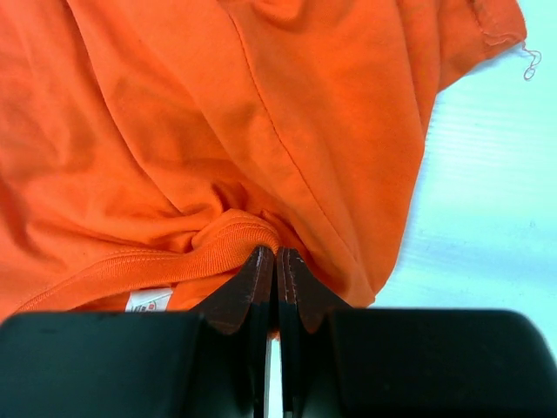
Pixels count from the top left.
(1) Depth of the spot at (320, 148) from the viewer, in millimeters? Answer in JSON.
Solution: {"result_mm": 145}
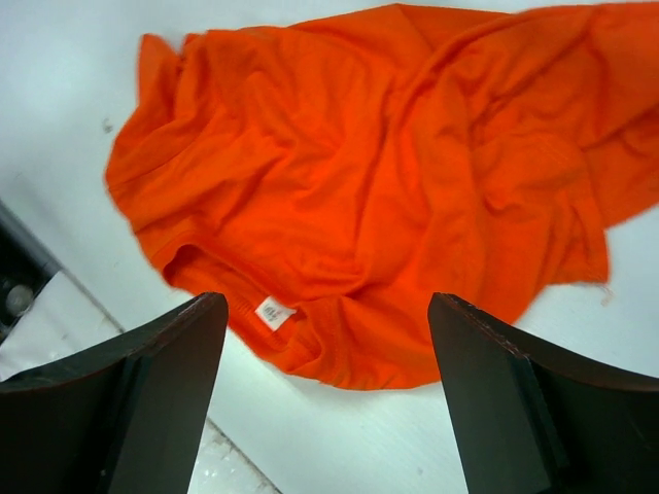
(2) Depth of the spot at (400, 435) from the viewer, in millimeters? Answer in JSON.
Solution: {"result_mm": 326}
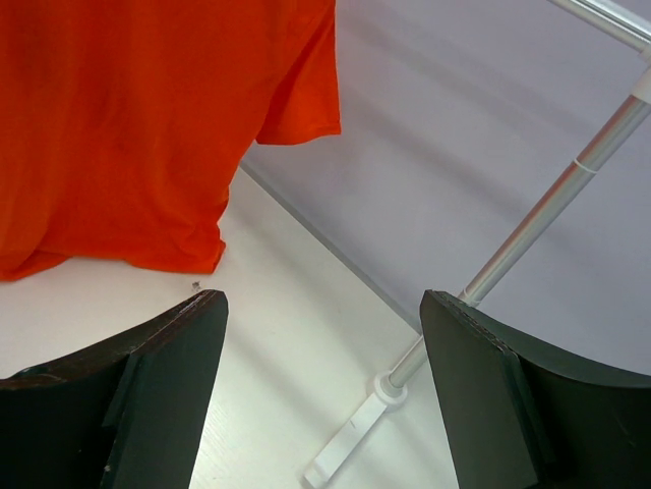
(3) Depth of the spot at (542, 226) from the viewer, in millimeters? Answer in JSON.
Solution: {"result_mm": 367}
